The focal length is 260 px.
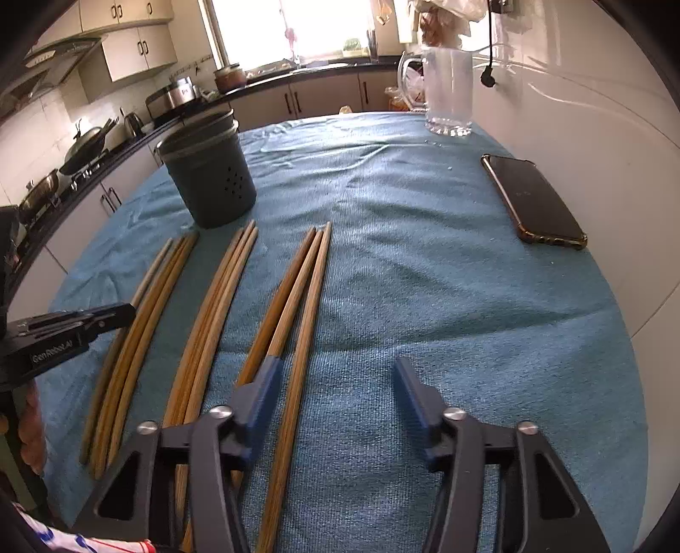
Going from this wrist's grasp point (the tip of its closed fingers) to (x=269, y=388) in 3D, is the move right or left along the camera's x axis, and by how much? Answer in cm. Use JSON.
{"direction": "left", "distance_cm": 2.8}

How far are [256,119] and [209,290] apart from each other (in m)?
1.47

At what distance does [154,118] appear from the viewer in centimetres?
108.7

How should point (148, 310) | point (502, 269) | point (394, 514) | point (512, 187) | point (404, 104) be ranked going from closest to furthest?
point (394, 514)
point (502, 269)
point (148, 310)
point (512, 187)
point (404, 104)

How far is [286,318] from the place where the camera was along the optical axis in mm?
151

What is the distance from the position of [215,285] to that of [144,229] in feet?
0.71

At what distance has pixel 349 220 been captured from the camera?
0.21 meters

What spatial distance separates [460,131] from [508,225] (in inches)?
9.59

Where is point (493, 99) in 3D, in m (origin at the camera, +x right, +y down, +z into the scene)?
(0.385, -0.473, 0.414)

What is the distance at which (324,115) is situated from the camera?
1.18m

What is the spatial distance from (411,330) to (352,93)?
1408 millimetres

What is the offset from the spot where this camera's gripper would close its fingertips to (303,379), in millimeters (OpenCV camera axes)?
(-18, 8, 0)

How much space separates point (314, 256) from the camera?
18.5 cm

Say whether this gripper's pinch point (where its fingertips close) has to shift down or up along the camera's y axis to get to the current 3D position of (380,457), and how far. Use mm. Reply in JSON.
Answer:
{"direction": "down", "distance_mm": 37}

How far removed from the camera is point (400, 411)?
0.11m

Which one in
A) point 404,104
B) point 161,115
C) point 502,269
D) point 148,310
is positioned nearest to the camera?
point 502,269

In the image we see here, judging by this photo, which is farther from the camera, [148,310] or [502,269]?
[148,310]

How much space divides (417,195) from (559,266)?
141mm

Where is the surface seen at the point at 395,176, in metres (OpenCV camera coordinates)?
(0.063, -0.122, 0.248)

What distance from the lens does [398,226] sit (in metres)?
0.20

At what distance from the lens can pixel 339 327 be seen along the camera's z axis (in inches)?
5.84

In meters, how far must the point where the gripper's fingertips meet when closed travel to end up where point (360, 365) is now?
0.01

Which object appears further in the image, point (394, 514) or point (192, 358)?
point (192, 358)

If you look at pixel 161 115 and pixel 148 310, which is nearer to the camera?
pixel 148 310

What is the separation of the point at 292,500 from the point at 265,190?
27.8cm

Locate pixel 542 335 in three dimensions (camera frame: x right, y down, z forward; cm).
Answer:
(12.5, 2.5, 12.0)

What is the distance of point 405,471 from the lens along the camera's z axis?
0.09m
